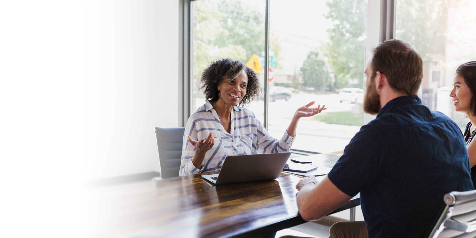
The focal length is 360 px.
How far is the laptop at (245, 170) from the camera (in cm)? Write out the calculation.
Edge pixels: (201, 175), (284, 167)
Real size parallel to the image plane ≈ 37.0 cm
Size in the image = √((284 − 201)² + (175 − 167)²) = 83 px
Depth = focal length × real size ÷ size in the image = 360 × 37.0 ÷ 83 = 160.5 cm
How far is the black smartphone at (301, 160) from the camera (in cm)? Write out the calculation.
Edge pixels: (290, 160), (311, 159)
Real size parallel to the image plane ≈ 12.9 cm
Size in the image = √((311 − 290)² + (160 − 159)²) = 21 px
Depth = focal length × real size ÷ size in the image = 360 × 12.9 ÷ 21 = 221.1 cm
